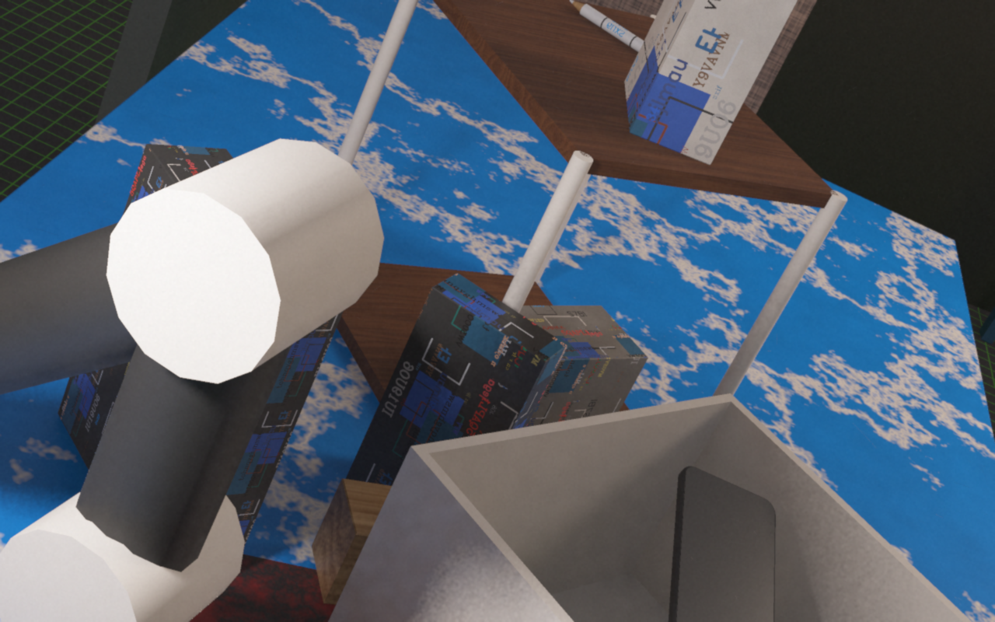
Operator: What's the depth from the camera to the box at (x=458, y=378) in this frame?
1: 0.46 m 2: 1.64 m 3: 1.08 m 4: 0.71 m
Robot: 3
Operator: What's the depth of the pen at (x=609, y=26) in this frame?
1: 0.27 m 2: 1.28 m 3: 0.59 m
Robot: 2
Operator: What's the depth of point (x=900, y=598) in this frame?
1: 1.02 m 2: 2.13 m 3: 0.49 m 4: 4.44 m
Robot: 1
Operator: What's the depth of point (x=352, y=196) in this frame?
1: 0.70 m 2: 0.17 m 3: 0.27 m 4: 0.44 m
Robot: 1
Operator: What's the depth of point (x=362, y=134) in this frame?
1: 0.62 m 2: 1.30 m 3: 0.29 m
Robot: 2
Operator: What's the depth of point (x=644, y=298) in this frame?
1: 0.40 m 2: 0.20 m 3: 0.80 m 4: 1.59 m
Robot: 4
